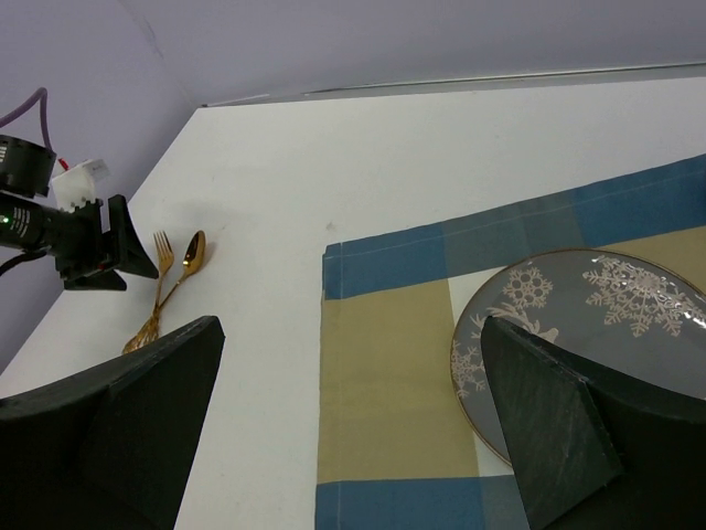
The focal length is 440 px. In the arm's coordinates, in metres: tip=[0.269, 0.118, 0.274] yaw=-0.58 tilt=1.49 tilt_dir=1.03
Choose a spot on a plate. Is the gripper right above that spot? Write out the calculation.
Plate: at (585, 320)
Going straight down, the gripper lands at: (479, 470)
Offset right in the picture ~ 0.111 m
Offset up in the picture ~ 0.113 m
Picture right, in the arm's axes = (cos(yaw), sin(yaw)) = (cos(-0.58), sin(-0.58)) = (0.836, -0.548)
Picture up, in the arm's axes = (-sin(yaw), cos(yaw)) = (0.548, 0.836)
Move = offset right * picture right + offset up * picture up = 0.111 * (0.836, -0.548) + 0.113 * (0.548, 0.836) = (0.155, 0.034) m
Target = tip + move = (0.269, 0.118) + (0.155, 0.034) = (0.424, 0.152) m
Length of the move = sqrt(0.155**2 + 0.034**2) = 0.159 m
Lined up (within 0.02 m)? 0.159 >= 0.02, so no
